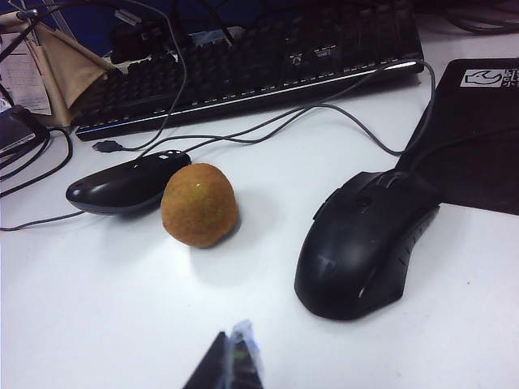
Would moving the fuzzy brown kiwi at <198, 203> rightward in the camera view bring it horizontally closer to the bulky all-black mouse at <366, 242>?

Yes.

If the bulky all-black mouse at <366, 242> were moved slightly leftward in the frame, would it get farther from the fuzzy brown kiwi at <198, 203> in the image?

No.

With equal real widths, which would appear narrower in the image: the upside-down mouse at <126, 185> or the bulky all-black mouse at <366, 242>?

The upside-down mouse.

